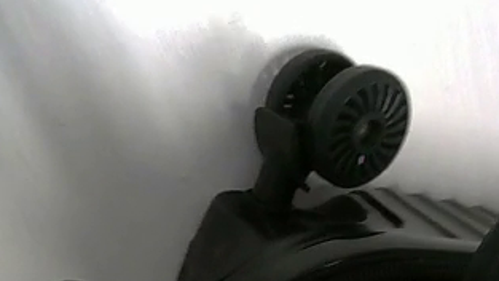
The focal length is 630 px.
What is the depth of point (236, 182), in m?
0.30
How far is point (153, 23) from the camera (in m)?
0.26
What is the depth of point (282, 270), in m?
0.21
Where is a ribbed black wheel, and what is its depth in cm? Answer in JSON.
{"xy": [359, 118], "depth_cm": 25.3}
